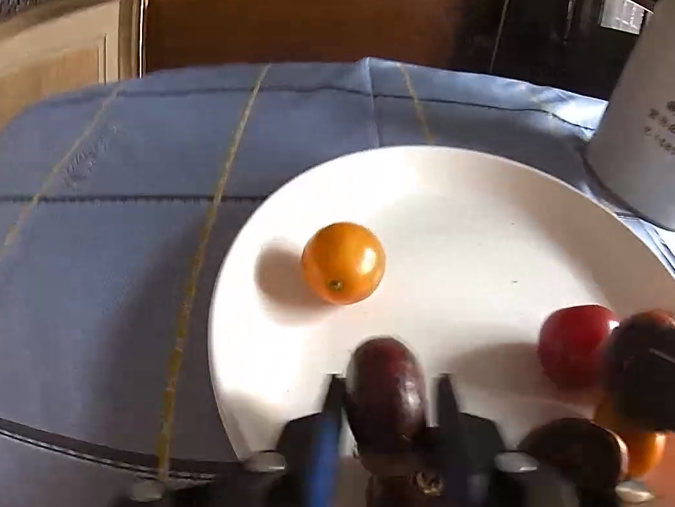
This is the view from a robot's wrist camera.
### left or right: which way does the plate seen at (490,243) go to reach the dark brown round fruit seen at (385,376)?
left

### Can you tell whether the dark brown round fruit seen at (385,376) is farther from the camera or closer to it than the plate seen at (490,243)?
closer

### From the camera's view, to reach the dark brown round fruit seen at (385,376), which way must the red fruit seen at (573,334) travel horizontally?
left

